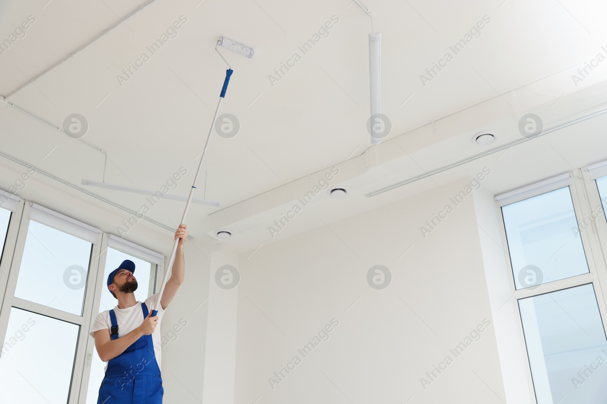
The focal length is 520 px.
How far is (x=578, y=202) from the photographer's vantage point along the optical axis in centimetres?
445

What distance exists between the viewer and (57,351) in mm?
4629

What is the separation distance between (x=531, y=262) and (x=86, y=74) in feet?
12.8

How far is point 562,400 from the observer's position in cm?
401

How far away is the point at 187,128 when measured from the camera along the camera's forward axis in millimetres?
4188

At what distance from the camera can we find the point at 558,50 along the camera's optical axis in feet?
11.5

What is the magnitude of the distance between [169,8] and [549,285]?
362 centimetres

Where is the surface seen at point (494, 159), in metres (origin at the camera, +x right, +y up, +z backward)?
(1.65, 0.37, -4.49)

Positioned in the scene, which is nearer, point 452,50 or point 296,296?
point 452,50

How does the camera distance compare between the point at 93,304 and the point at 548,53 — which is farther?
the point at 93,304

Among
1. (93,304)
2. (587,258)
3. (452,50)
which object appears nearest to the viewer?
(452,50)

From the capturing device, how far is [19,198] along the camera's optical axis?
471 cm

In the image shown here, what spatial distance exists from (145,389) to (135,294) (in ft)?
9.60

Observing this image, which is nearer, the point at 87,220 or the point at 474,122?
the point at 474,122

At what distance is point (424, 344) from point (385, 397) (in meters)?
0.56

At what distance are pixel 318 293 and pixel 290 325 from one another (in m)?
0.43

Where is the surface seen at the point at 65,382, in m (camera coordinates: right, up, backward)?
(-2.12, -1.61, -4.62)

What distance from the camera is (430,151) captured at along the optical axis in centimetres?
420

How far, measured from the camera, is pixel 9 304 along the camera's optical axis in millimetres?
4375

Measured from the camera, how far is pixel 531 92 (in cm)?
378

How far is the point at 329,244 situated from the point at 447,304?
1.41 meters

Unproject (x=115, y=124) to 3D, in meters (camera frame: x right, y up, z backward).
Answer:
(-1.49, 0.62, -4.13)

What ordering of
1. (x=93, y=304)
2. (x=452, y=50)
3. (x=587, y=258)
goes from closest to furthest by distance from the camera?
1. (x=452, y=50)
2. (x=587, y=258)
3. (x=93, y=304)
